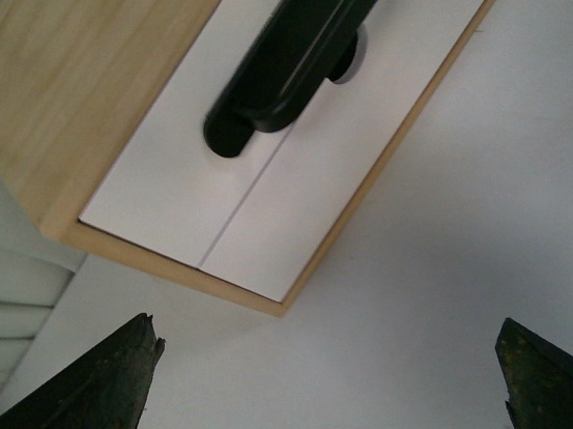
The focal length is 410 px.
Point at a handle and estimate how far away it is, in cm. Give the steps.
Location: (308, 34)
Opposite edges: (252, 47), (316, 89)
Apparent size = sqrt((316 - 252)**2 + (89 - 47)**2) = 77 px
True size ~ 3.9 cm
Depth = focal length * true size / apparent size = 410 * 3.9 / 77 = 20.8 cm
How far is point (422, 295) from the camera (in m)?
0.308
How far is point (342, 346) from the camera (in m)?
0.328
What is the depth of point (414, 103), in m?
0.338
